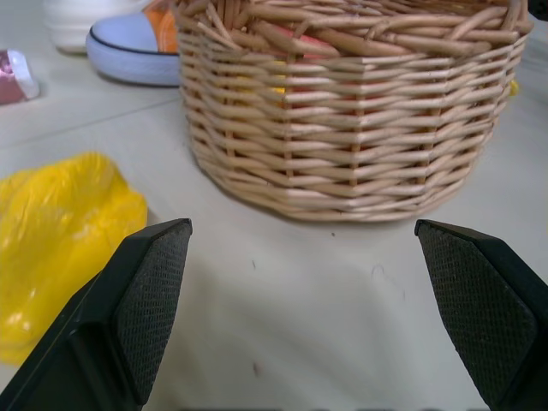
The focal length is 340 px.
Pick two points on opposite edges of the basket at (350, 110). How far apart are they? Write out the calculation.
Physical size ~ 16.2 cm
Edges: (186, 110), (500, 110)
Size in pixels = 500 - 186 = 314 px
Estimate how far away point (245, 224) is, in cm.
18.3
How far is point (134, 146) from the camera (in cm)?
22.9
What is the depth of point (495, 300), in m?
0.067
